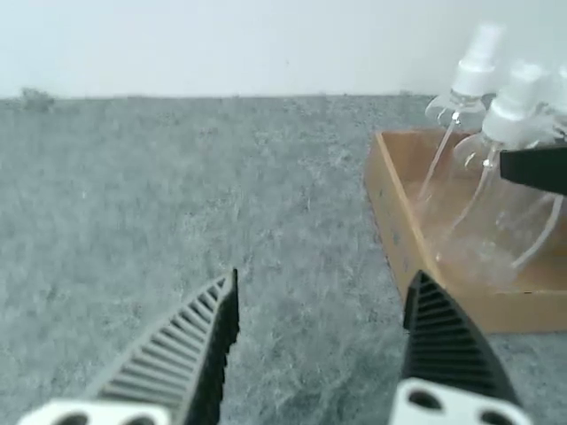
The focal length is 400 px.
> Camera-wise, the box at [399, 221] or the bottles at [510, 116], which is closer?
The bottles is closer to the camera.
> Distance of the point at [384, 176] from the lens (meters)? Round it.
I'd say 0.30 meters.
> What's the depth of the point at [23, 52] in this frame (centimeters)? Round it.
It's 40 centimeters away.
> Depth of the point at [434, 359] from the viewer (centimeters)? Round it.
10 centimeters, roughly.
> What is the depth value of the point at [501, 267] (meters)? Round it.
Depth: 0.29 meters.
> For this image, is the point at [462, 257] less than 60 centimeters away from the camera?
yes
